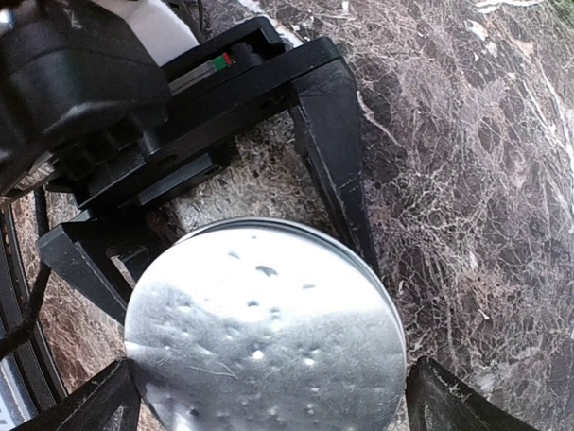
Along the camera's viewing axis, pixel (400,276) is 15 centimeters out.
From the lens, pixel (67,293) is about 16 centimeters away.
The depth at pixel (141,310) is 8 centimeters.
Pixel (302,58) lies at roughly 9 centimeters from the camera.
The direct distance between pixel (67,293) and pixel (141,310) works out to 12 centimeters.
Pixel (465,12) has a depth from the camera of 15 centimeters.
